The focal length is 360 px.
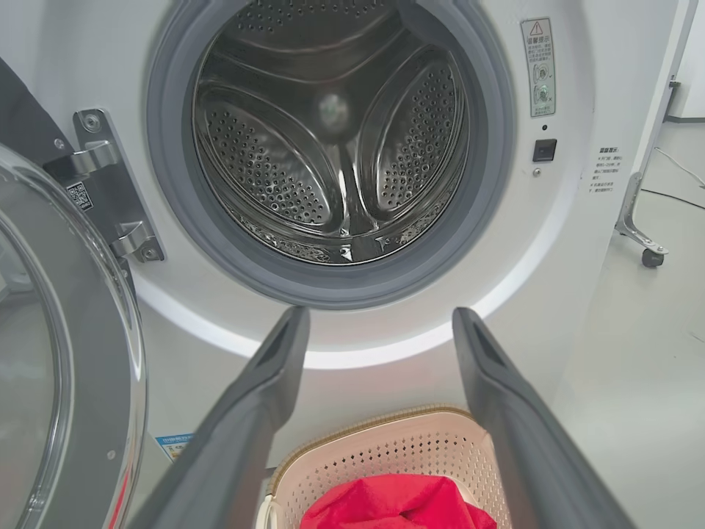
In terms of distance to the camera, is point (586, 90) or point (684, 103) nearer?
point (586, 90)

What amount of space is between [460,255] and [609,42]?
0.23 meters

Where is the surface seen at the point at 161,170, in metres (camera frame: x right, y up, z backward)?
(-0.167, 0.082, -0.329)

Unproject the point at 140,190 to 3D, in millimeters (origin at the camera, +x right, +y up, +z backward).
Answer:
(-189, 66, -338)

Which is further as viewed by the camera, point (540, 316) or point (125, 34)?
point (540, 316)

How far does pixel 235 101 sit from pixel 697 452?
938 millimetres

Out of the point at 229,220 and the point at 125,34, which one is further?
the point at 229,220

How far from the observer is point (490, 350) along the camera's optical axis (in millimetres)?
79

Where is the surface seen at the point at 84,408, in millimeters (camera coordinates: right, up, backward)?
(-180, -97, -257)

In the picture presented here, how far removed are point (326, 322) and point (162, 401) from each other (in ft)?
0.73

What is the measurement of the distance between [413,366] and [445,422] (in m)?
0.09

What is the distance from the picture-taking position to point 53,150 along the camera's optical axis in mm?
257

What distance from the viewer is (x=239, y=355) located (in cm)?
42.3

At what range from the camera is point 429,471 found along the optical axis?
49.3 cm

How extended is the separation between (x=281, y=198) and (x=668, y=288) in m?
1.00

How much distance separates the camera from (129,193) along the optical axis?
0.33 meters

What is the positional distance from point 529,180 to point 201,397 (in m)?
0.45

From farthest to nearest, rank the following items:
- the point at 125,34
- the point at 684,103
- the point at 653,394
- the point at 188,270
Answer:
the point at 684,103 > the point at 653,394 > the point at 188,270 > the point at 125,34

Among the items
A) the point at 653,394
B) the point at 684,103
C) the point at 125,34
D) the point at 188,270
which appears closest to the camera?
the point at 125,34

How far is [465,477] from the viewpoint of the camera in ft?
1.53

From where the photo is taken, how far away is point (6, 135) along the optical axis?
223 mm

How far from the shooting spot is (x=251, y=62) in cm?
58.4

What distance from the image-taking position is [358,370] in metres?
0.45
